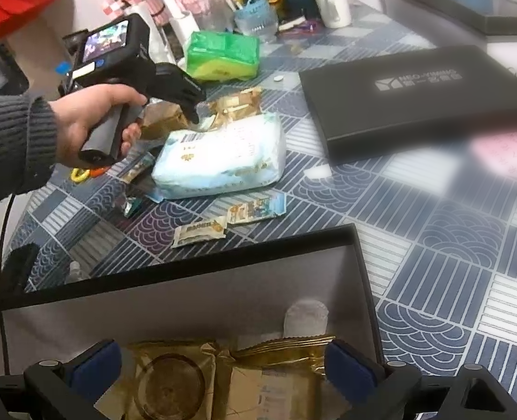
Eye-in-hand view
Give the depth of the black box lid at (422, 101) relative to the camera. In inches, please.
Close to 15.2 inches.
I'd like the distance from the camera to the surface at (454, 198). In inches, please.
Depth: 12.8 inches.
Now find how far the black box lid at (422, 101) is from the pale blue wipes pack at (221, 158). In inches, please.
roughly 10.2 inches
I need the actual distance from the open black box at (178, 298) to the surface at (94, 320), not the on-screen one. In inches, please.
About 3.3 inches apart.
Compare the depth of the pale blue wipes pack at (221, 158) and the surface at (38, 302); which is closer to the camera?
The surface at (38, 302) sits closer.
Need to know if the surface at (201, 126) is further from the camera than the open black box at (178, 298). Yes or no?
yes
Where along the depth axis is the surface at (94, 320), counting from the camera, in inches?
Close to 9.8 inches.
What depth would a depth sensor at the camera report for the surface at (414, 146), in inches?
Maybe 15.1 inches.
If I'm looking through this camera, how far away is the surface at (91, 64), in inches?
Maybe 13.2 inches.
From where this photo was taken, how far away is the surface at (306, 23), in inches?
I'd estimate 30.4 inches.
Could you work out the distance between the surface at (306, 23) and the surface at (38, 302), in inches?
I'd say 31.9 inches.
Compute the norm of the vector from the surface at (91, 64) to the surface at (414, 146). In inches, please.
About 14.8 inches, straight-line.
